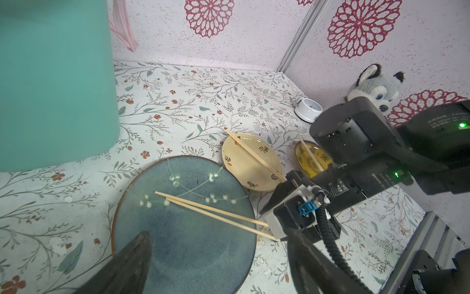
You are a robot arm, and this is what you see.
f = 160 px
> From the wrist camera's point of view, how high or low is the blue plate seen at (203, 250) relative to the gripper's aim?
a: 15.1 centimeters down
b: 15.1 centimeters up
a
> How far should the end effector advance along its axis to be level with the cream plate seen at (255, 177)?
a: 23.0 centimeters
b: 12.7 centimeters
a
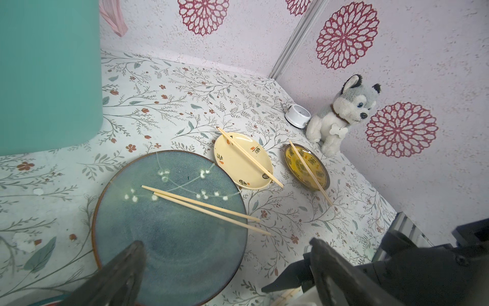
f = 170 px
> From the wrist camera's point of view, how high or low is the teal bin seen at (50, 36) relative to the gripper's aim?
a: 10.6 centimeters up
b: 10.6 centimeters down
a
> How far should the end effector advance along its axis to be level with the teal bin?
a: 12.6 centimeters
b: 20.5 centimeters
a
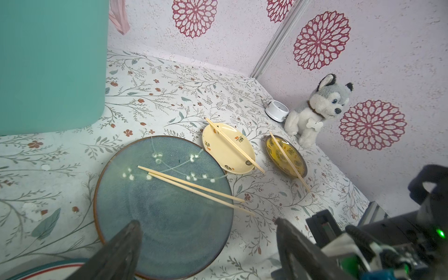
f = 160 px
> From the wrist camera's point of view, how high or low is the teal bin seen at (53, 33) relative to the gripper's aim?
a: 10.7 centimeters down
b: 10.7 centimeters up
b
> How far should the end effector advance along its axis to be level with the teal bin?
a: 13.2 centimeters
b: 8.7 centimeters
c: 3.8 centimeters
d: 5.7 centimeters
a
